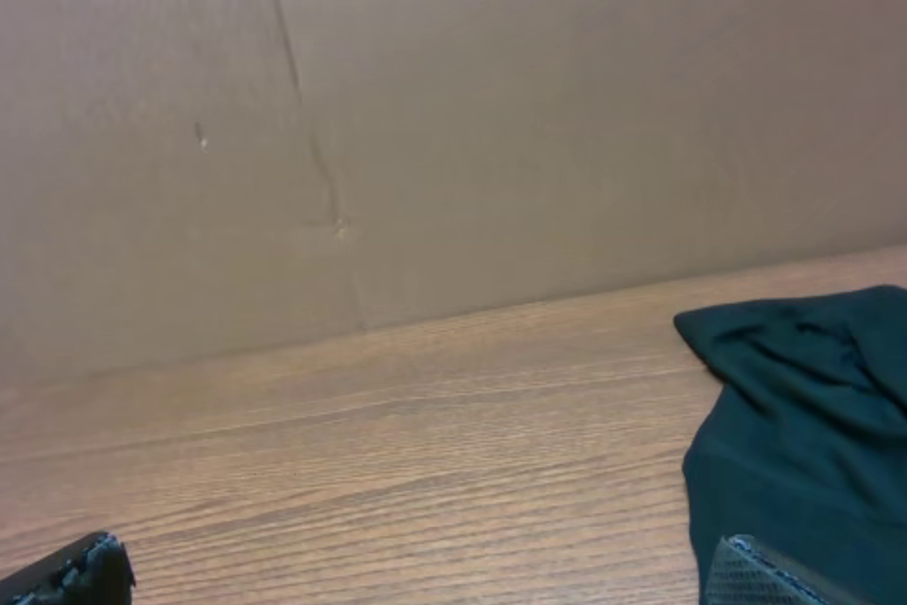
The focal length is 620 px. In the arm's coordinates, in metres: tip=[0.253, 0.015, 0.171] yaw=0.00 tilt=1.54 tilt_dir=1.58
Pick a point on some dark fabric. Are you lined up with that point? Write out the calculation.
Dark fabric: at (858, 460)
Where the gripper would land if it went straight down: below the image
Offset right in the image: about 0.206 m
Offset up in the image: about 0.204 m
Image right, in the arm's axes = (cos(yaw), sin(yaw)) = (cos(0.00), sin(0.00)) = (1.000, 0.000)
Image up, in the arm's axes = (-sin(yaw), cos(yaw)) = (0.000, 1.000)
Move = offset right * image right + offset up * image up = 0.206 * (1.000, 0.000) + 0.204 * (0.000, 1.000) = (0.206, 0.204) m
Goal = tip + move = (0.253, 0.015) + (0.206, 0.204) = (0.459, 0.219) m
Length of the move = sqrt(0.206^2 + 0.204^2) = 0.290 m
Lined up (within 0.02 m)? 0.290 >= 0.02, so no
